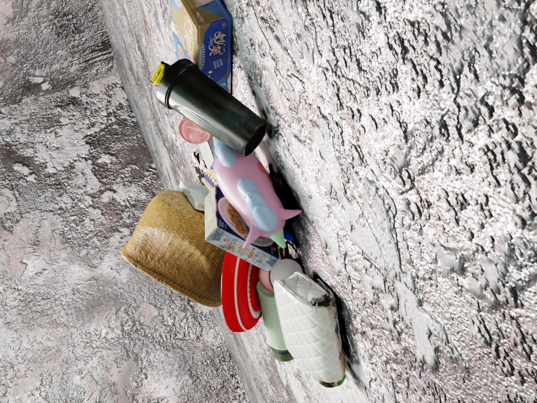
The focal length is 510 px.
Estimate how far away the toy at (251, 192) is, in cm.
93.7
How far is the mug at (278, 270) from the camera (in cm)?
102.3
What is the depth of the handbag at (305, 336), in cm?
93.7
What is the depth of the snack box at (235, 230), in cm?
99.2
